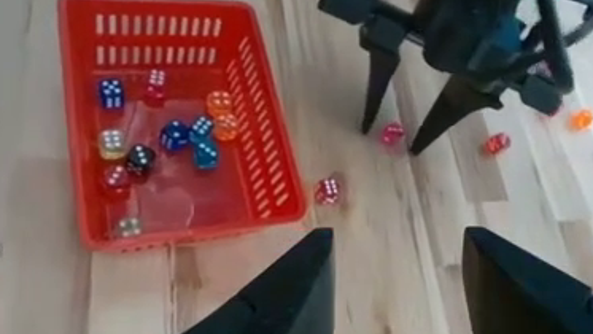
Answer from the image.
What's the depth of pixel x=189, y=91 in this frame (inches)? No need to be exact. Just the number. 14
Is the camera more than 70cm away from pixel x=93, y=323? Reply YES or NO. NO
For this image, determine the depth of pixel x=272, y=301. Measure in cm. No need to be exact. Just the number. 7
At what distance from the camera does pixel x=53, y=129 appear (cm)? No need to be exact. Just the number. 33
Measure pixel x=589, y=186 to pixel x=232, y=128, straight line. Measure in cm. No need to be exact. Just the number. 33
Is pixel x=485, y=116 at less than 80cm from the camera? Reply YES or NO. YES
